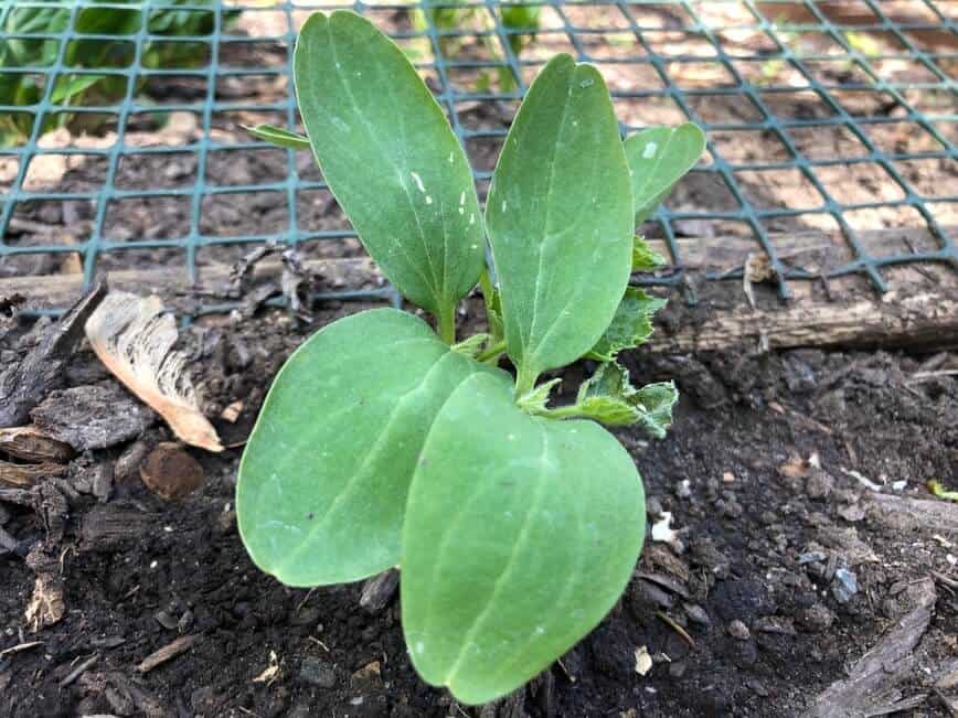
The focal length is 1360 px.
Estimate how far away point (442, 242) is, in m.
0.232
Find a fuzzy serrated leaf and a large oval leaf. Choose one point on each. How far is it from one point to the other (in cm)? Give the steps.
Fuzzy serrated leaf: pixel (626, 395), depth ≈ 22.5 cm
Large oval leaf: pixel (559, 221), depth ≈ 22.0 cm
Offset in the image plane ≈ 3.1 cm
Depth offset = 22.5 - 22.0 = 0.5 cm
Straight-line distance = sqrt(offset in the image plane^2 + depth offset^2) = sqrt(3.1^2 + 0.5^2) = 3.1 cm
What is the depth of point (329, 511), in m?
0.199
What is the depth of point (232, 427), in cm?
27.0
